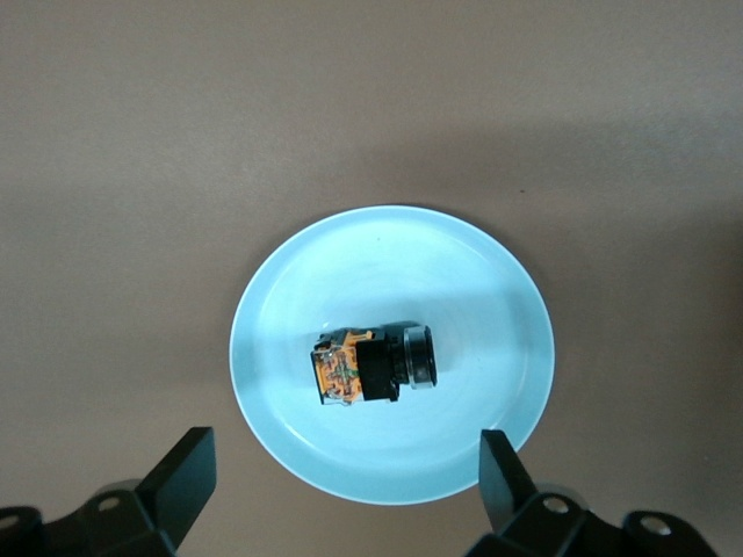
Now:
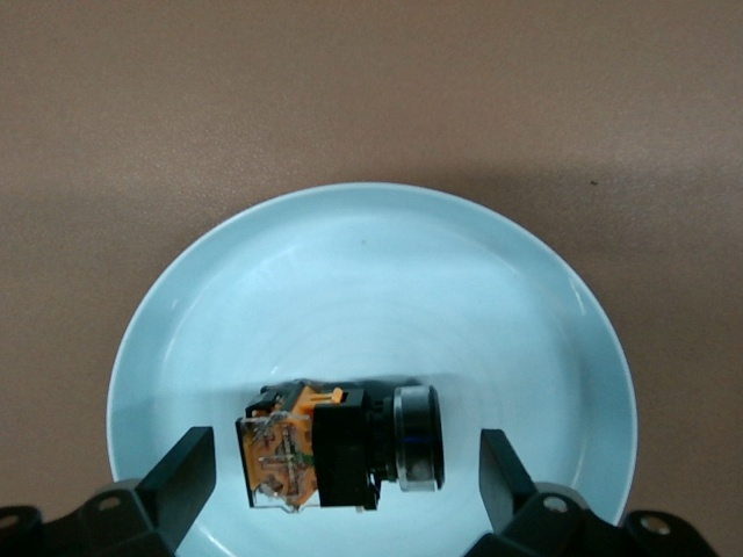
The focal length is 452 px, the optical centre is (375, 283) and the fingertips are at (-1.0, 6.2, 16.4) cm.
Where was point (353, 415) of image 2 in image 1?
[380, 345]
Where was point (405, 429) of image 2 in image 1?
[411, 352]
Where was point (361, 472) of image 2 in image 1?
[387, 379]
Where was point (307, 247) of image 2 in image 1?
[343, 245]
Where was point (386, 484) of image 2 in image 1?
[402, 386]
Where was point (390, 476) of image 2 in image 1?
[404, 380]
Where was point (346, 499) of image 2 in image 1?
[379, 395]
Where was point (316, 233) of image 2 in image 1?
[348, 236]
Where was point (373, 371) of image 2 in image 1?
[389, 319]
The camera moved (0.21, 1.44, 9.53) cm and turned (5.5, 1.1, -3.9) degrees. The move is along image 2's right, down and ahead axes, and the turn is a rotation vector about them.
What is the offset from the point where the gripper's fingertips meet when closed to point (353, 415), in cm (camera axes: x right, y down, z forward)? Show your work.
In image 1: (380, 345)
Lens distortion: small
Corrected for the turn = (380, 345) rotated by (-5.5, -1.1, 3.9) degrees = (366, 390)
Disparity in y = 390 - 415 = -25 px
Pixels from centre = 390 - 283 = 107 px
Depth = (focal length × move down - pixels from centre × move ahead) / disparity = (452 × 1.44 - 107 × 9.53) / (-25) = (650.88 - 1019.71) / (-25) = -368.83 / (-25) = 14.8 cm
Right of the camera = (x - centre x) × depth / focal length = (353 - 375) × 14.8 / 452 = -0.7 cm
Down from the camera = (y - centre y) × depth / focal length = (415 - 283) × 14.8 / 452 = 4.3 cm
Offset = (right, down, depth) - fingertips = (-0.7, 4.3, 14.8) - (-1.0, 6.2, 16.4) = (0.3, -1.9, -1.6) cm
Between the fingers? no
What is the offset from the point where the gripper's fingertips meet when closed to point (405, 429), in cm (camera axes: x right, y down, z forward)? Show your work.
In image 1: (411, 352)
Lens distortion: small
Corrected for the turn = (411, 352) rotated by (-5.5, -1.1, 3.9) degrees = (397, 399)
Disparity in y = 399 - 429 = -30 px
Pixels from centre = 399 - 283 = 116 px
Depth = (focal length × move down - pixels from centre × move ahead) / disparity = (452 × 1.44 - 116 × 9.53) / (-30) = (650.88 - 1105.48) / (-30) = -454.6 / (-30) = 15.2 cm
Right of the camera = (x - centre x) × depth / focal length = (405 - 375) × 15.2 / 452 = 1.0 cm
Down from the camera = (y - centre y) × depth / focal length = (429 - 283) × 15.2 / 452 = 4.9 cm
Offset = (right, down, depth) - fingertips = (1.0, 4.9, 15.2) - (-1.0, 6.2, 16.4) = (2.0, -1.3, -1.2) cm
Between the fingers? maybe
